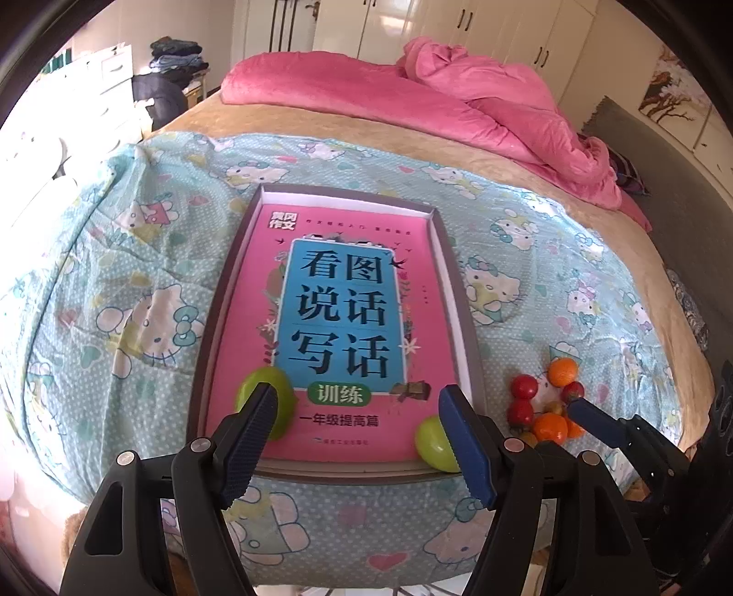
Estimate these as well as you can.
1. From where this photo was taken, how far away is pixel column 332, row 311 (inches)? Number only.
10.1
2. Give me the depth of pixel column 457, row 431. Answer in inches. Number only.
3.7
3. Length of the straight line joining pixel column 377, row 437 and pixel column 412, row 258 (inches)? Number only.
7.9
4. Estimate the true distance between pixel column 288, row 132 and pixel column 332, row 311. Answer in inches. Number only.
16.5
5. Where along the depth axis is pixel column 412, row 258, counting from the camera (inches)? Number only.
12.5
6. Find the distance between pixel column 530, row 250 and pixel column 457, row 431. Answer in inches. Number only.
16.5
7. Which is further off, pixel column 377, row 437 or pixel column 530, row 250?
pixel column 530, row 250
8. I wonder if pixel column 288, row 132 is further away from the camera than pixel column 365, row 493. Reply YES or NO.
YES
